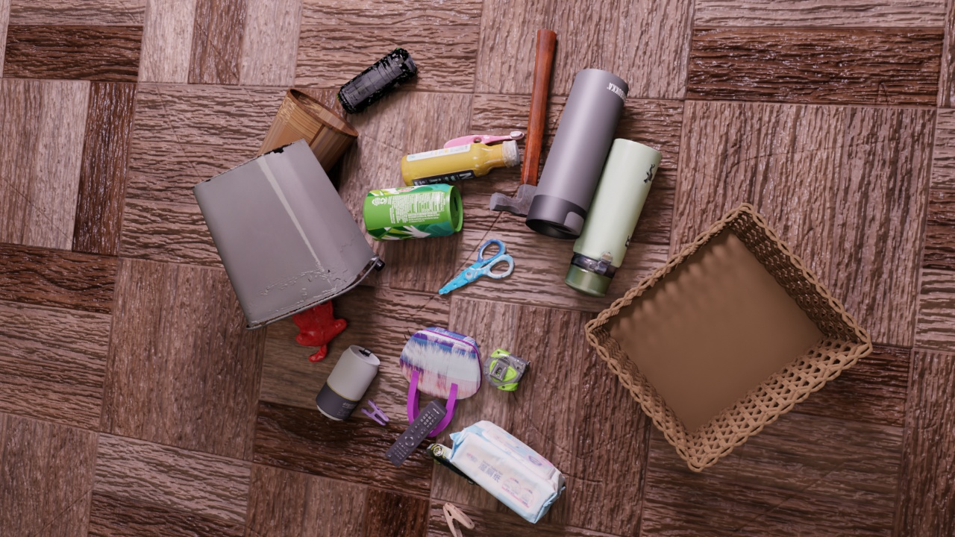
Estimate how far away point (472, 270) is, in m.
1.099
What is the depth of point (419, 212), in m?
1.055
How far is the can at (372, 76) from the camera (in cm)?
113.9
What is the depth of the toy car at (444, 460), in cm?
108.3
